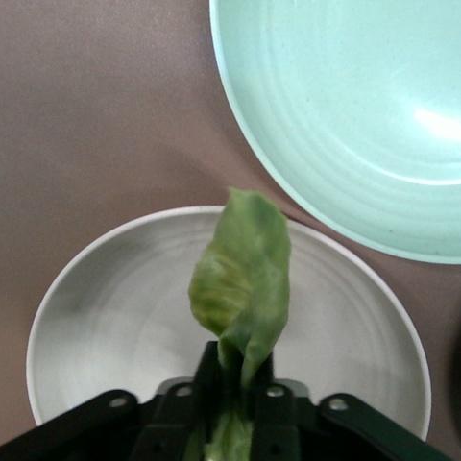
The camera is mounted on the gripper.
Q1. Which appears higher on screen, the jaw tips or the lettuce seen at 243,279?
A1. the lettuce seen at 243,279

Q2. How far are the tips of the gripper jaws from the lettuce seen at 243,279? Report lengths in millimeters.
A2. about 54 mm

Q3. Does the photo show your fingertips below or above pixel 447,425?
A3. above

